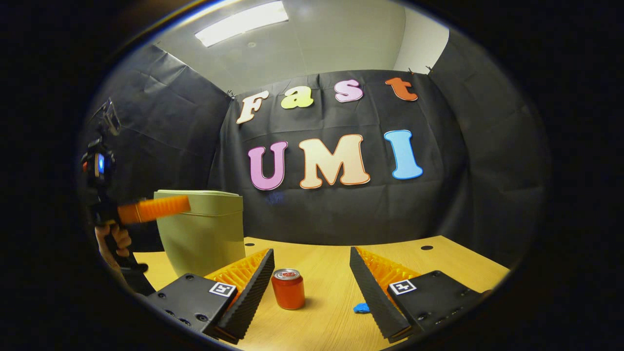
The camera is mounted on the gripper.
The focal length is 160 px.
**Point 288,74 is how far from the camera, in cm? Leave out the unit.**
128.2

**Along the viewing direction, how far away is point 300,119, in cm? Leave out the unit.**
94.4

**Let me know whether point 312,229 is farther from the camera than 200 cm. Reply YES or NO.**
NO

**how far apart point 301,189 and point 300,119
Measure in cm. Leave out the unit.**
51.8

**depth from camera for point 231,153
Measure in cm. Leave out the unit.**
105.4

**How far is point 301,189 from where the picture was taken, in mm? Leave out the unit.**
850

